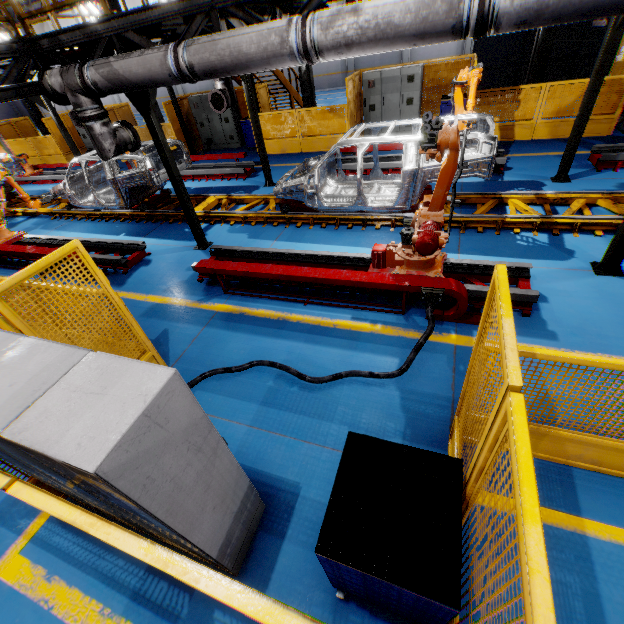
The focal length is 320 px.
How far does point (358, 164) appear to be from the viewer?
6.49 meters

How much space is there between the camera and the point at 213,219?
8.90 m

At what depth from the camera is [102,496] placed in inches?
78.8

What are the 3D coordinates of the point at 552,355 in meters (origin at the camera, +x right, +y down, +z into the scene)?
(1.78, 0.33, 2.36)

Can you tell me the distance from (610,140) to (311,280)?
10584mm

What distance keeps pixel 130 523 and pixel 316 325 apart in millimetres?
3330

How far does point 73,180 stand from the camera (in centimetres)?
1012

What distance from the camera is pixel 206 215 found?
29.1 feet

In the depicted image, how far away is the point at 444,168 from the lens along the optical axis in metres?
4.32

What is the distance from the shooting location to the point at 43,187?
14.8 metres

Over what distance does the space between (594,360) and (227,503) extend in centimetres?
295

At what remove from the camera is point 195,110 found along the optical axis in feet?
48.5

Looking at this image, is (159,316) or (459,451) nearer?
(459,451)

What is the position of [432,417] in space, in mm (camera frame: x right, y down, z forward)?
(1407, 1234, 3716)

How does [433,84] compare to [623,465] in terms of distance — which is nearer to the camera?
[623,465]

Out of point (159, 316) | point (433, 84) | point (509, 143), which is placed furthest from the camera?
point (433, 84)

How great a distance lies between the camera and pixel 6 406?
1.81 meters

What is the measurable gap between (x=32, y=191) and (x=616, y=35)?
20254 millimetres

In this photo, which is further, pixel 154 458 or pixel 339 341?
pixel 339 341

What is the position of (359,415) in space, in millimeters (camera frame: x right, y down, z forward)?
(578, 1259, 3870)

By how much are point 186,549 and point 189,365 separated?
267 centimetres

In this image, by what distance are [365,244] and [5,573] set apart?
6.89 meters

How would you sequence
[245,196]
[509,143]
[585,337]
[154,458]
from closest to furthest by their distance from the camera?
[154,458] → [585,337] → [245,196] → [509,143]
